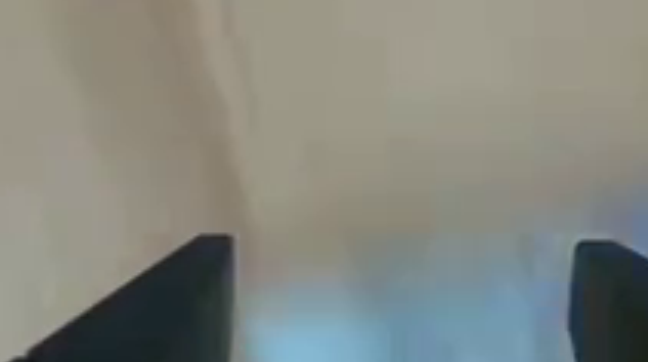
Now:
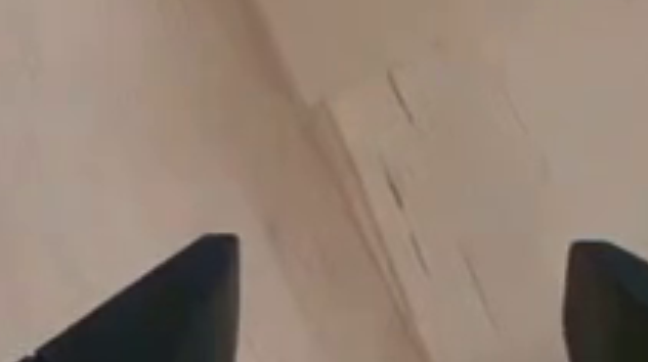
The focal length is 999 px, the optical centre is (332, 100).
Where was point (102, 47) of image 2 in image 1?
out of view
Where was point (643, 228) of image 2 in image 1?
[522, 92]
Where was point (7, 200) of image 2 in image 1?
out of view
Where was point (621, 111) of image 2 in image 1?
out of view
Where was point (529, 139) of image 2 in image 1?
out of view
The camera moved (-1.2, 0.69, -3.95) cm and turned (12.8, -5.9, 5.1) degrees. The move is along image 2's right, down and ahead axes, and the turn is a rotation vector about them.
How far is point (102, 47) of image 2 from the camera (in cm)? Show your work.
Same point in image 1: out of view, so can't triangulate
Estimated depth: about 24.6 cm
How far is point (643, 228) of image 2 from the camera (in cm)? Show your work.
Same point in image 1: (522, 92)
Lens distortion: small
With the camera's turn undone = (522, 92) rotated by (-12.8, 5.9, -5.1) degrees = (646, 299)
Disparity in y = 299 - 228 = 71 px
Pixels from centre = 299 - 100 = 199 px
Depth = (focal length * move down - pixels from centre * move ahead) / disparity = (999 * 0.69 - 199 * (-3.95)) / 71 = (689.31 - (-786.05)) / 71 = 1475.36 / 71 = 20.8 cm
